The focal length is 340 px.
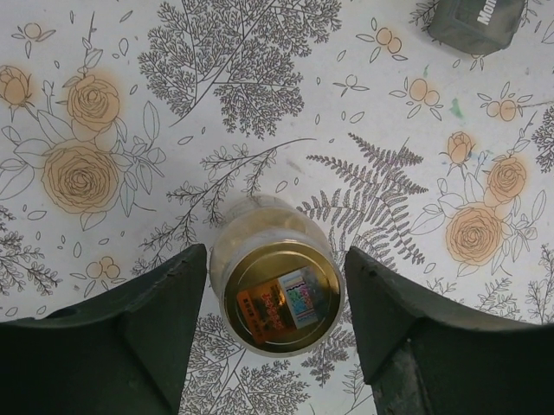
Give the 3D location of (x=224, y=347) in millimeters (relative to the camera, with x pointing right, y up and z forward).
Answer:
(-32, -83, 204)

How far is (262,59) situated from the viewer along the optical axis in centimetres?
18.6

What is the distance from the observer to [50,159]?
178mm

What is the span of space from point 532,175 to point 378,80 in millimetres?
121

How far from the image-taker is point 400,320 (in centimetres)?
8.2

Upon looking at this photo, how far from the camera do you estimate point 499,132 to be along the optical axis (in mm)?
209

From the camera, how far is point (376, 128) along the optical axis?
0.653ft

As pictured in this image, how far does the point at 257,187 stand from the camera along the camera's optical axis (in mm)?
194

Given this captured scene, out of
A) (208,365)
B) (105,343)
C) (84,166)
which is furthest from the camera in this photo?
(208,365)

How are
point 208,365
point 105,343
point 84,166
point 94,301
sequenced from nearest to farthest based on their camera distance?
point 105,343 < point 94,301 < point 84,166 < point 208,365

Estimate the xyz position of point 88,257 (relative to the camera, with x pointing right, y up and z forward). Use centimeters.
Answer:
(-10.6, -2.6, 18.7)

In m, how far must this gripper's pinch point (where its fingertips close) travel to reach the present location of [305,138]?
0.08

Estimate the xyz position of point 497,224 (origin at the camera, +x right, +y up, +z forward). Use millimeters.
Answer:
(142, -9, 217)

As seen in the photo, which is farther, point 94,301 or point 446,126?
point 446,126

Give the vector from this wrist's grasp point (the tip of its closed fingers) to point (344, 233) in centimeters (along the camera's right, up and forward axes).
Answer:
(4.2, 0.5, 5.5)

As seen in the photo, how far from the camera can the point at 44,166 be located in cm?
17.8

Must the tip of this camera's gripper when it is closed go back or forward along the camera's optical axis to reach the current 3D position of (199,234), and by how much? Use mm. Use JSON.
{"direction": "forward", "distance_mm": 44}

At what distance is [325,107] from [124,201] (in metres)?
0.12

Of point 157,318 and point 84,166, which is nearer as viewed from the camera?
point 157,318

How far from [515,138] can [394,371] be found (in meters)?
0.19

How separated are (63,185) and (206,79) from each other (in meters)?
0.10

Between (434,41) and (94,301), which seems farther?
(434,41)

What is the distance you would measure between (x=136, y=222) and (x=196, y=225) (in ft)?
0.11

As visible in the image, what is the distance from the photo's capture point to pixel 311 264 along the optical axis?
10.3 centimetres

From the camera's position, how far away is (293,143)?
7.63 inches

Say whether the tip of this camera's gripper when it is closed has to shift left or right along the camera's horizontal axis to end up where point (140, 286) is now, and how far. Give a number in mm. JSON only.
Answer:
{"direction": "left", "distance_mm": 37}

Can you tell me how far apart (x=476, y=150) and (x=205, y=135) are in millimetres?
166
